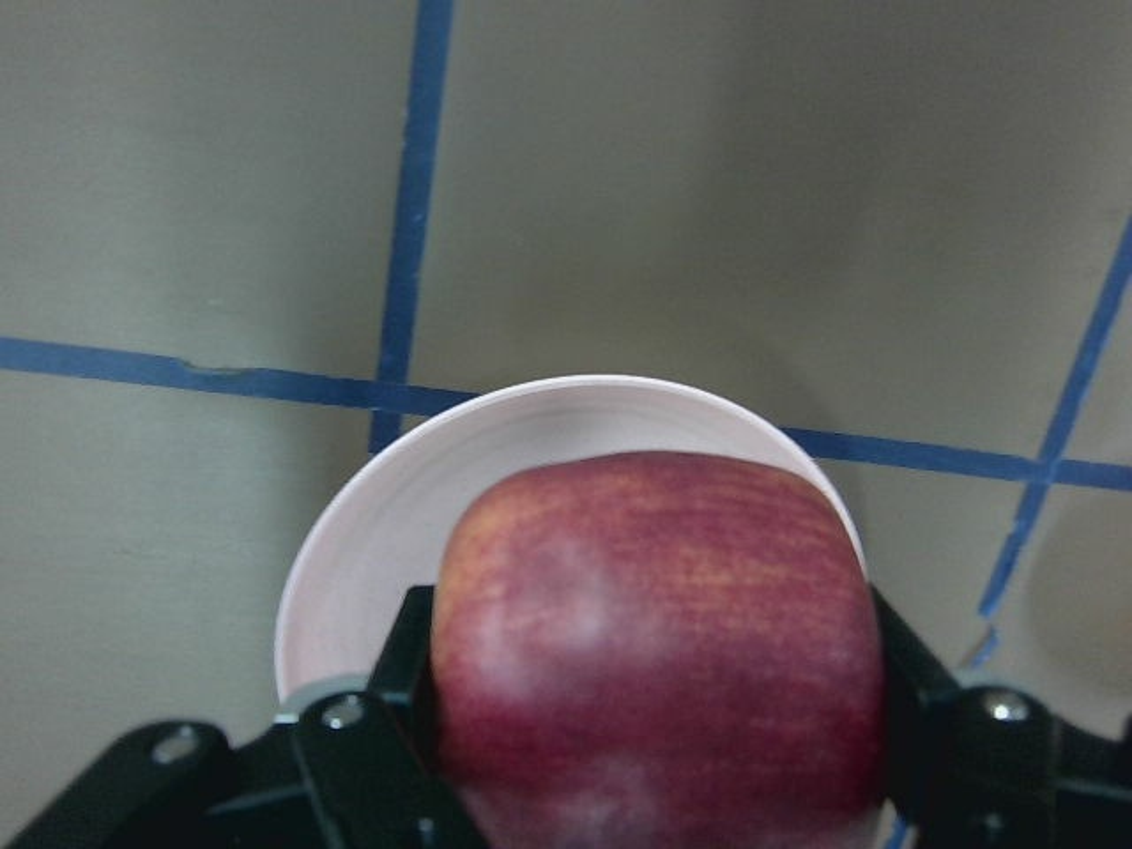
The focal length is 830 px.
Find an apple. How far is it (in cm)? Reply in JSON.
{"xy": [658, 671], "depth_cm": 11.1}
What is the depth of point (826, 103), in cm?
25.4
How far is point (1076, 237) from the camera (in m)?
0.28
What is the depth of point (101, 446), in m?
0.26
